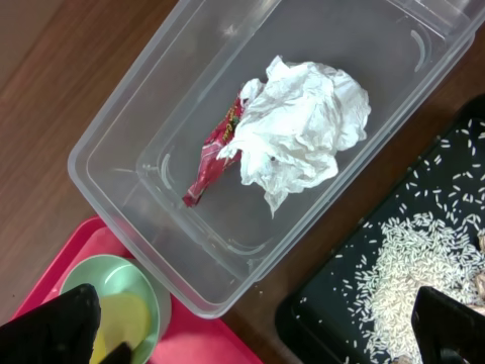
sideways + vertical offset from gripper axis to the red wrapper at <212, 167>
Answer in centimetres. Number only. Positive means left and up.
[4.4, -5.3]

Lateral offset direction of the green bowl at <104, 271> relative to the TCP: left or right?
left

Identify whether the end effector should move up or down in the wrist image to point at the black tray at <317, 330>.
down

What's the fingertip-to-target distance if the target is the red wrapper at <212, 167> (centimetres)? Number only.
24.3

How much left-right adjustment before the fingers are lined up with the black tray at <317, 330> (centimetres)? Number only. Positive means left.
-5.9

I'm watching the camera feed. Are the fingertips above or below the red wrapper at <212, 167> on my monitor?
below

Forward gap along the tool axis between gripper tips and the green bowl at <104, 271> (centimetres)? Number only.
19.7

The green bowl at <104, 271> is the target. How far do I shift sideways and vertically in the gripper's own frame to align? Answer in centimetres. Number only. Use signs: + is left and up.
[15.9, -15.6]

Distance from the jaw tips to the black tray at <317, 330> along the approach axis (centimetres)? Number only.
15.4

